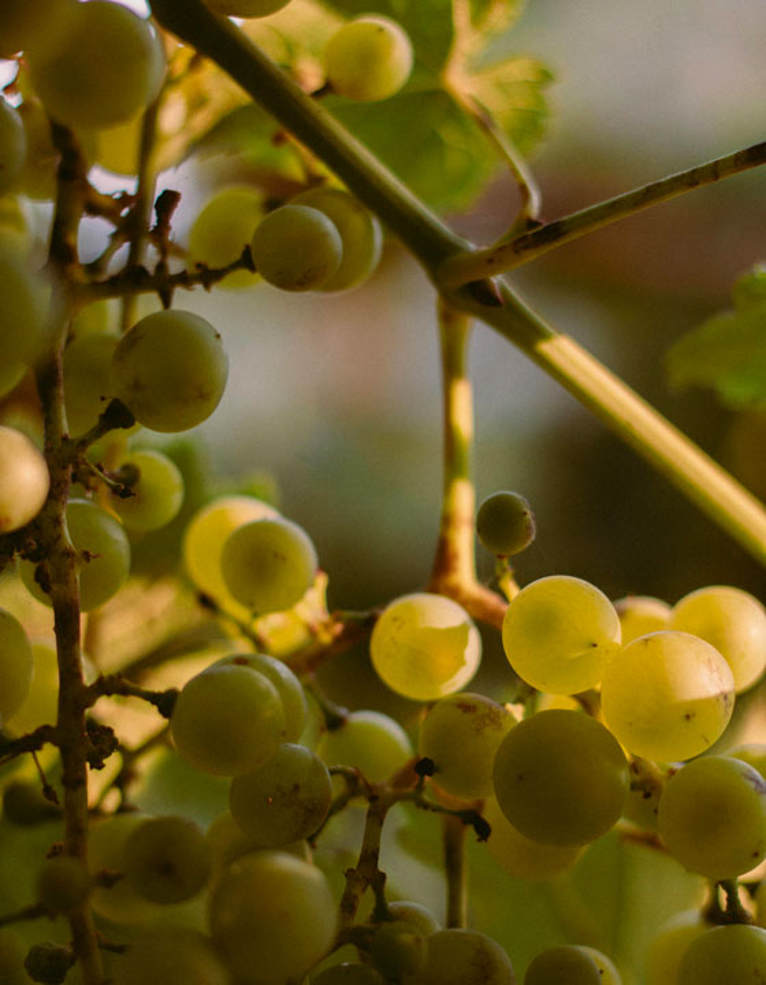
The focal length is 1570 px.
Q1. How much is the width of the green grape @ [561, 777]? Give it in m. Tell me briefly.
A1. Around 0.015 meters across.

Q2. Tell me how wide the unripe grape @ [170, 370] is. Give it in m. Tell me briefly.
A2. About 0.014 meters.

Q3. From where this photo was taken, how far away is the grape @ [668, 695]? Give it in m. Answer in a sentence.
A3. I'd estimate 0.181 meters.

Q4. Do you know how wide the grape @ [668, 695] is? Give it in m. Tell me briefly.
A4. 0.015 meters or so.

